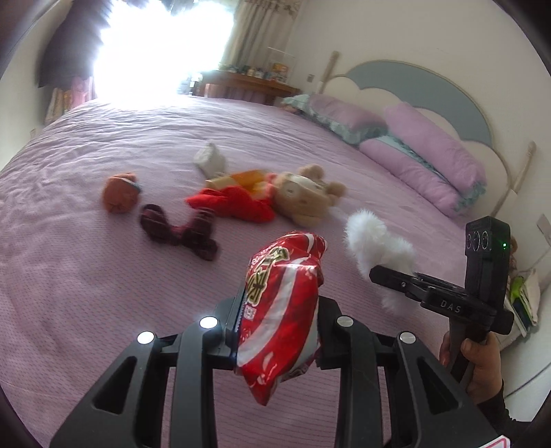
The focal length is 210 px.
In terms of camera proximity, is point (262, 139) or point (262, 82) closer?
point (262, 139)

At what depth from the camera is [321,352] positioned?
0.067 metres

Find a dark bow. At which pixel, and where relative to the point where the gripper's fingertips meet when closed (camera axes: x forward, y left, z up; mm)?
(179, 231), offset (68, 98, 34)

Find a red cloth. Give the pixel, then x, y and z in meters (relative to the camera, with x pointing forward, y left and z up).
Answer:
(234, 203), at (0.253, 0.051, 0.032)

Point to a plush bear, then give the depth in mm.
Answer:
[307, 196], 278 mm

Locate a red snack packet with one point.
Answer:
(282, 310)

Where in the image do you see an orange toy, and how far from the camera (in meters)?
[119, 195], 0.184 meters

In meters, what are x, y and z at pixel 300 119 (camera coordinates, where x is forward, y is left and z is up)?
(1.259, -0.162, 0.738)

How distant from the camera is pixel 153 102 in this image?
74.0 cm

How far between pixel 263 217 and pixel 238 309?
0.190m

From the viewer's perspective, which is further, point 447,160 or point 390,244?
point 447,160

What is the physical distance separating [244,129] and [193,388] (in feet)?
2.356

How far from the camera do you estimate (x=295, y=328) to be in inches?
2.68

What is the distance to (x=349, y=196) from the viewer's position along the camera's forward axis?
466 millimetres

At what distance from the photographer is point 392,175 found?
0.849 metres

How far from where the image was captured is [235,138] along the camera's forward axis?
0.540 metres

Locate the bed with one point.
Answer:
(86, 293)

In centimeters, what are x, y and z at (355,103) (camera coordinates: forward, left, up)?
(142.2, -65.0, 103.7)

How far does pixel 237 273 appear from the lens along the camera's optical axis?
0.204 meters

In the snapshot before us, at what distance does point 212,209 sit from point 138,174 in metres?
0.165

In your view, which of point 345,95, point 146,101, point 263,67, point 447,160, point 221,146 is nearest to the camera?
point 221,146

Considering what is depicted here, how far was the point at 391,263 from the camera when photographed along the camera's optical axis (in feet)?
0.630
